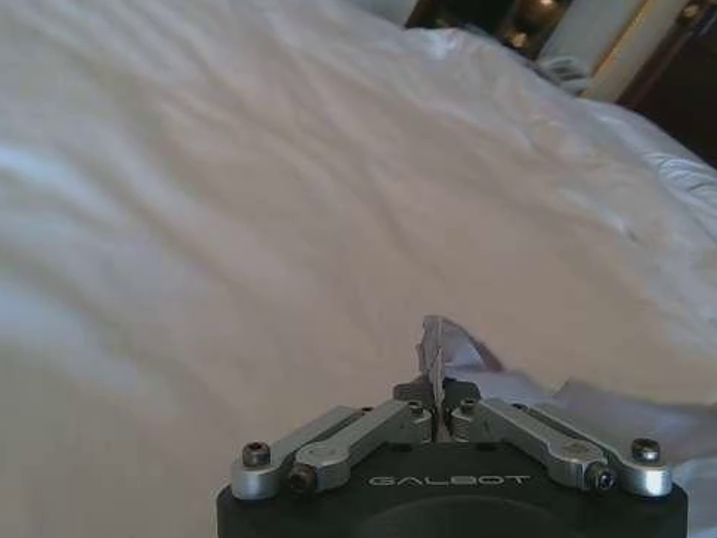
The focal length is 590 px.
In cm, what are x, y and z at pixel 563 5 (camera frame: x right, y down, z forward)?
(85.1, -109.5, 232.9)

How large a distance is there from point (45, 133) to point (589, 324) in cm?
50.0

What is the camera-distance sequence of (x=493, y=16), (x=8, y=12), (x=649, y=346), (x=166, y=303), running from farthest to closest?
(x=493, y=16) > (x=649, y=346) > (x=8, y=12) > (x=166, y=303)

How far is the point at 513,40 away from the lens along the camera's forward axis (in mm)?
2420

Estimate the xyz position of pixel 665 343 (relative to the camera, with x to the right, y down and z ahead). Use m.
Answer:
(0.345, 0.084, 0.630)

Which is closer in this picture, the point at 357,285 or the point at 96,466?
the point at 96,466

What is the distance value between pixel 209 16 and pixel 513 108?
0.73 metres

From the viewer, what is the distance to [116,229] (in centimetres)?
35.1

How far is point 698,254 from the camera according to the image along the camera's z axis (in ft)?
2.86

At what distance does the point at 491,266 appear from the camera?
57.8 cm

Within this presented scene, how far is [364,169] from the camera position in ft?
1.98

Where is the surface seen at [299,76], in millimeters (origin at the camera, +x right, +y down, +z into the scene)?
(-73, -243, 734)

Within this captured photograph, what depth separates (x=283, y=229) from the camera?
435 millimetres

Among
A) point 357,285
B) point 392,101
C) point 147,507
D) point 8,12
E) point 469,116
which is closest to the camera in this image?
point 147,507

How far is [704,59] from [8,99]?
85.23 inches

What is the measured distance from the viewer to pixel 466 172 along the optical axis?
75.8cm

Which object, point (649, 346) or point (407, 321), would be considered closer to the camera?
point (407, 321)

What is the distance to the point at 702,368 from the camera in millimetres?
626

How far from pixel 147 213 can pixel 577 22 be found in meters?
2.58

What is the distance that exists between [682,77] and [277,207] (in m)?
2.04

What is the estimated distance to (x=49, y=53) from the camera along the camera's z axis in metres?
0.47

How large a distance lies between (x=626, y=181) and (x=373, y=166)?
0.60 meters

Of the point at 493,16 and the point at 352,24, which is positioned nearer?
the point at 352,24
